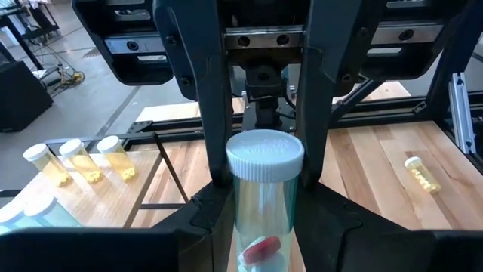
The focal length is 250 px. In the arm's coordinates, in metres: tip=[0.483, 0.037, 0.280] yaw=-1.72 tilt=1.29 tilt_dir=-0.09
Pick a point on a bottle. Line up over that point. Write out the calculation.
Bottle: pixel (263, 198)
Going straight down, the gripper lands at: (265, 180)
Gap right in the image ≈ -0.001 m
Gap up in the image ≈ -0.021 m
Image right, in the arm's axes = (cos(yaw), sin(yaw)) = (cos(-1.72), sin(-1.72)) = (-0.149, -0.989)
Image up, in the arm's axes = (-sin(yaw), cos(yaw)) = (0.989, -0.149)
Move = gap right · image right + gap up · image up = -0.001 · (-0.149, -0.989) + (-0.021) · (0.989, -0.149) = (-0.021, 0.004) m
Target = tip + move = (0.483, 0.037) + (-0.021, 0.004) = (0.462, 0.041) m
Length of the move = √((-0.021)² + 0.004²) = 0.021 m
Already lined up (within 0.02 m)? 0.021 ≥ 0.02, so no
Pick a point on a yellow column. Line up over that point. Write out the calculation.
Yellow column: pixel (79, 160)
Going straight down, the gripper lands at: (265, 180)
Gap right in the image ≈ -0.247 m
Gap up in the image ≈ 0.160 m
Image right, in the arm's axes = (cos(yaw), sin(yaw)) = (cos(-1.72), sin(-1.72)) = (-0.149, -0.989)
Image up, in the arm's axes = (-sin(yaw), cos(yaw)) = (0.989, -0.149)
Move = gap right · image right + gap up · image up = -0.247 · (-0.149, -0.989) + 0.160 · (0.989, -0.149) = (0.195, 0.220) m
Target = tip + move = (0.483, 0.037) + (0.195, 0.220) = (0.678, 0.257) m
Length of the move = √(0.195² + 0.220²) = 0.294 m
Already lined up (within 0.02 m)? 0.294 ≥ 0.02, so no
